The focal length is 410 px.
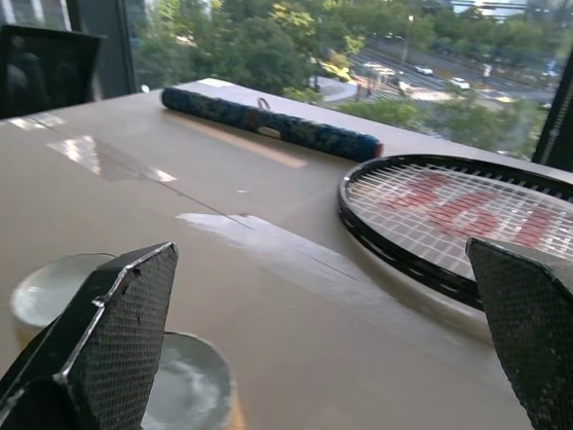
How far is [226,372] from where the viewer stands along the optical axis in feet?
0.500

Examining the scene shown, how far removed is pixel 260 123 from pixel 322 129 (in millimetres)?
98

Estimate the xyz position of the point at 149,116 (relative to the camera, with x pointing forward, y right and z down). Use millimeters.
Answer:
(616, -210, -151)

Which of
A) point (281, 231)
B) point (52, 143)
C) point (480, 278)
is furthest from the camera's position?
point (52, 143)

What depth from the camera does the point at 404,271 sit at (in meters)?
0.304

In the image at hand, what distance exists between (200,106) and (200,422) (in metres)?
0.544

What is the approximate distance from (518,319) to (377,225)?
10.50 inches

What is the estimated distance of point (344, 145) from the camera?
19.34 inches

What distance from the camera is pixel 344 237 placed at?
34.4cm

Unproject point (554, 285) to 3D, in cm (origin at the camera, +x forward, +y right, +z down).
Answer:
(7.0, 4.7, 1.2)

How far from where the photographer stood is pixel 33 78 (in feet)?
3.156

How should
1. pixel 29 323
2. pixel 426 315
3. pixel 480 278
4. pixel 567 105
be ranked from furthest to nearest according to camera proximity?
pixel 567 105, pixel 426 315, pixel 29 323, pixel 480 278

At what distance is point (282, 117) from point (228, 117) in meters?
0.093

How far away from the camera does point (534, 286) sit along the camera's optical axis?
7.5cm

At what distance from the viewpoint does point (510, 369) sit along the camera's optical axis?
0.270 feet

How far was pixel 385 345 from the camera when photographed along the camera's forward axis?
25.2 cm

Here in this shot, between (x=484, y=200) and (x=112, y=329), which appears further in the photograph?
(x=484, y=200)

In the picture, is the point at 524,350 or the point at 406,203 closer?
the point at 524,350

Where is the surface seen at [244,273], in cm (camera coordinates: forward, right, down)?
(31.1, -3.2, 4.4)

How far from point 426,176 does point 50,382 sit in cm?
41.8

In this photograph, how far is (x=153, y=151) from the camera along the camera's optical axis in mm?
503

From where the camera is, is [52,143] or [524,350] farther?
[52,143]

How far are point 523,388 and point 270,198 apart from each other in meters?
0.334
